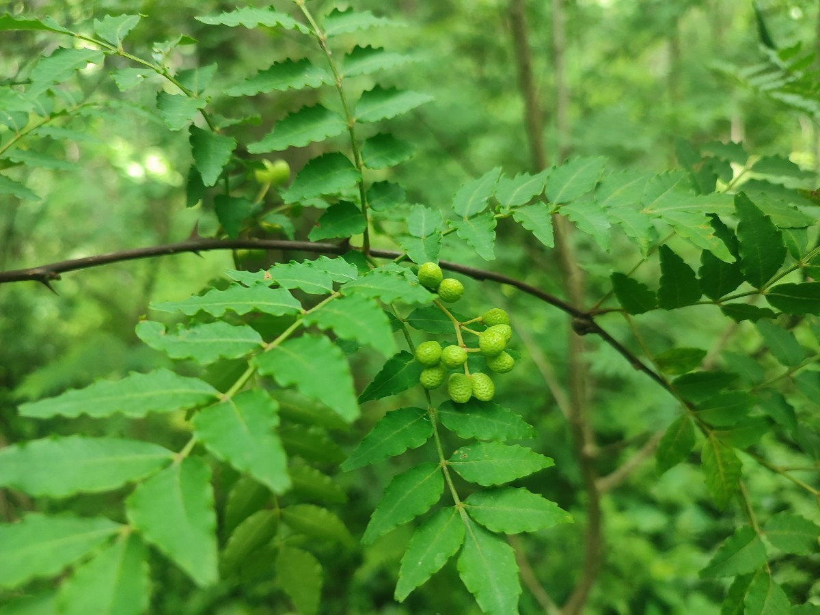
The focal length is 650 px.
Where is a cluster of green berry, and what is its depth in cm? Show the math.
Position in the image: (460, 351)
Endpoints: (434, 262), (480, 400)
Apparent span = √((480 − 434)² + (400 − 262)²) = 145 px
Actual span ≈ 3.1 cm
Distance from the camera = focal length × actual span / apparent span = 650 × 3.1 / 145 = 13.9 cm
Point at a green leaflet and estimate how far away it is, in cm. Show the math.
Position in the image: (126, 397)
Endpoints: (20, 408), (214, 389)
Apparent span = √((214 − 20)² + (408 − 389)²) = 195 px
Actual span ≈ 3.2 cm
Distance from the camera = focal length × actual span / apparent span = 650 × 3.2 / 195 = 10.7 cm
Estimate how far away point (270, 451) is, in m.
0.098
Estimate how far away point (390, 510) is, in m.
0.130
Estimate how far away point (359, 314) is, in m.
0.111
